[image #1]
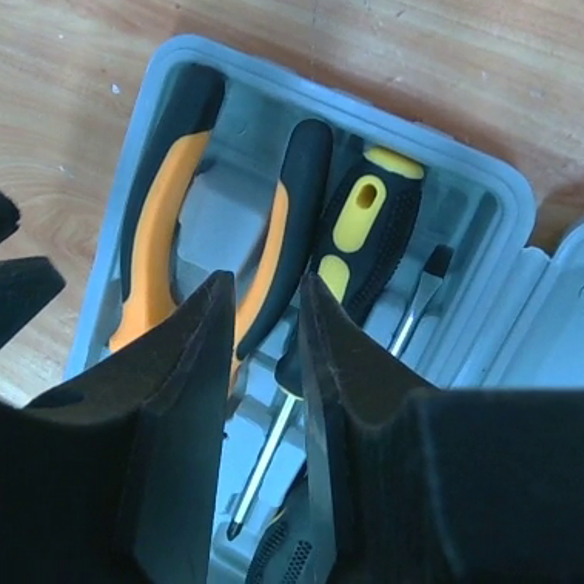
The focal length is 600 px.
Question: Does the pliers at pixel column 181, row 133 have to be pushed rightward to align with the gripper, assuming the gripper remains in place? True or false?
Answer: true

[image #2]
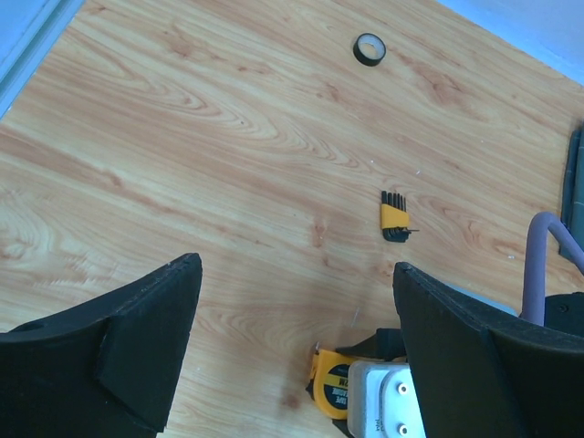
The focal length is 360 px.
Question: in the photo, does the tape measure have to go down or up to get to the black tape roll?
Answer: up

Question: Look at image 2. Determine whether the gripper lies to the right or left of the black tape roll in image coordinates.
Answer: left

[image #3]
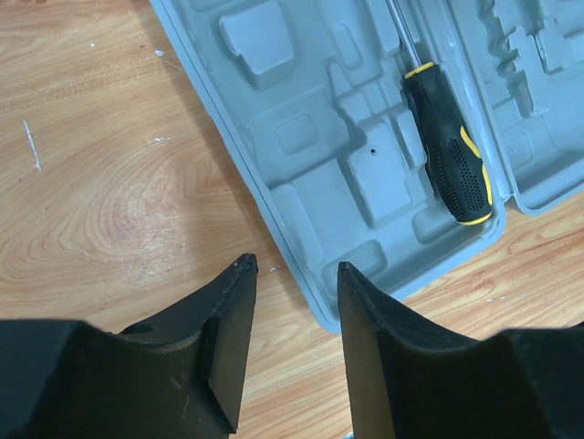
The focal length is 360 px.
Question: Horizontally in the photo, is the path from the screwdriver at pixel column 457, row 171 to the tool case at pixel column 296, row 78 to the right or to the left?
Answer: left

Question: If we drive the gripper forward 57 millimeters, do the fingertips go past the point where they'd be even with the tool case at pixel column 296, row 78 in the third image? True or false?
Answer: false

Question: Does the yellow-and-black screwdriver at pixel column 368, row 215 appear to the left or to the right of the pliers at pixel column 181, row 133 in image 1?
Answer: right

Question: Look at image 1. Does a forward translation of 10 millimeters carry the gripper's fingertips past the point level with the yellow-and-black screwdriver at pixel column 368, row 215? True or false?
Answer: false

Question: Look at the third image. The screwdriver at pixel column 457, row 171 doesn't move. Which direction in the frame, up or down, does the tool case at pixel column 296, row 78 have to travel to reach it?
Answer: down

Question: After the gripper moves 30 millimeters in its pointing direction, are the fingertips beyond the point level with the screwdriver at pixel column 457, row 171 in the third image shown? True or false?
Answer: false

